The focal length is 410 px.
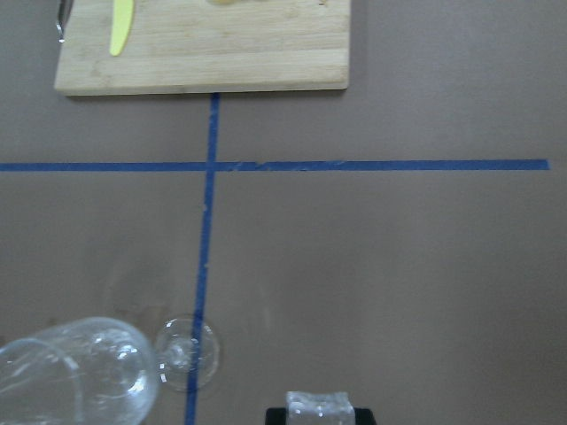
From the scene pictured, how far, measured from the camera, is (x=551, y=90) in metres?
0.387

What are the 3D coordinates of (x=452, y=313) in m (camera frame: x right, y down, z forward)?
(0.149, 0.091, 0.363)

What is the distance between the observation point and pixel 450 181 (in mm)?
386

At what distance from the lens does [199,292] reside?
15.96 inches

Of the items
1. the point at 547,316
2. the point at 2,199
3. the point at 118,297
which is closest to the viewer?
the point at 547,316

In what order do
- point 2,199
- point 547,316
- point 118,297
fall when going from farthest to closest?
point 2,199 > point 118,297 > point 547,316

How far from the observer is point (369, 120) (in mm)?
412

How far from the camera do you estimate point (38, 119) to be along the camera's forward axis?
48.2cm

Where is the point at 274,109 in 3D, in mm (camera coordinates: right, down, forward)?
(-11, -108, 432)

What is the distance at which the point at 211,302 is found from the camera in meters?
0.402

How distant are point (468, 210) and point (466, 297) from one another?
0.262 ft

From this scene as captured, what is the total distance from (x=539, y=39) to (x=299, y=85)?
0.783ft

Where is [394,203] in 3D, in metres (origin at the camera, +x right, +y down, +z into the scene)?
(0.105, -0.008, 0.391)

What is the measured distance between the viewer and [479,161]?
38.6cm

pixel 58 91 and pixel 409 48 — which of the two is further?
pixel 58 91

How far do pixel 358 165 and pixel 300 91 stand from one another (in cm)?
10.1

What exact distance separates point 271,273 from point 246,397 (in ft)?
0.379

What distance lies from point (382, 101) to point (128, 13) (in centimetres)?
30.2

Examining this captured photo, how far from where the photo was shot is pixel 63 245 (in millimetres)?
442

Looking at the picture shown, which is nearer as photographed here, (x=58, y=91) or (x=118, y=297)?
(x=118, y=297)

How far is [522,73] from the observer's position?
39.5cm

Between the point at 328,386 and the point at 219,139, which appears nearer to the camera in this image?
the point at 328,386

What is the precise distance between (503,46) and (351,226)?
23.4 centimetres
